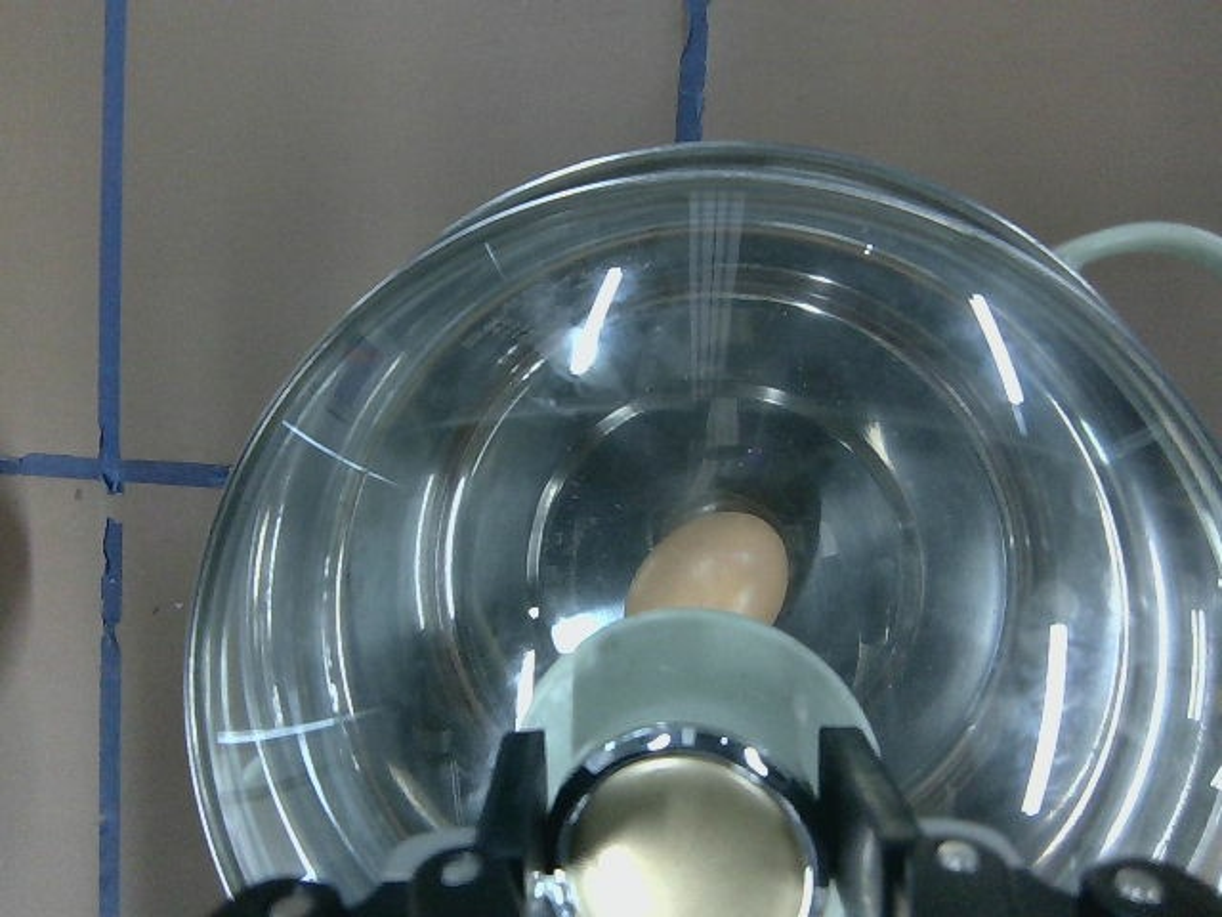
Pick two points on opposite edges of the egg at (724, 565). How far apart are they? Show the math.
Real span: about 4.9 cm
Edges: (643, 560), (788, 570)
Span in pixels = sqrt((788 - 643)^2 + (570 - 560)^2) = 145 px
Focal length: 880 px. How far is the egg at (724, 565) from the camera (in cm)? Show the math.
Distance from the camera = focal length * real span / span in pixels = 880 * 4.9 / 145 = 29.7 cm
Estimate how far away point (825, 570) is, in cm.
30.7
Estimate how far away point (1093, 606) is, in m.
0.239
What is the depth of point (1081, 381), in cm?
21.3
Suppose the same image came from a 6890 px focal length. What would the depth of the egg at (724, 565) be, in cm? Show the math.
Distance from the camera = focal length * real span / span in pixels = 6890 * 4.9 / 145 = 232.8 cm
